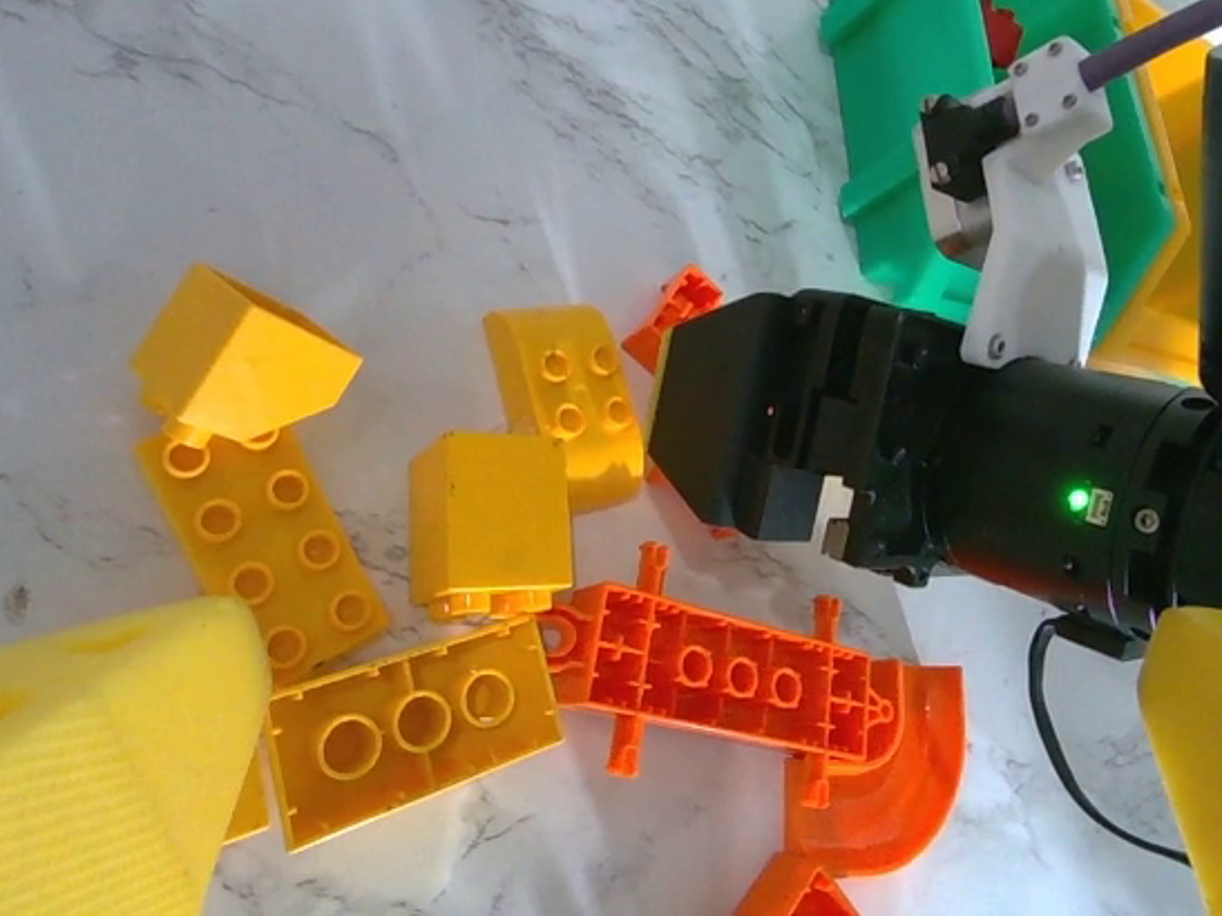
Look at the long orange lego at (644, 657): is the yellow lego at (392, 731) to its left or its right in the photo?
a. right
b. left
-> b.
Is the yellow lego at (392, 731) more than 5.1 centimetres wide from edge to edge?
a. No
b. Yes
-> a.
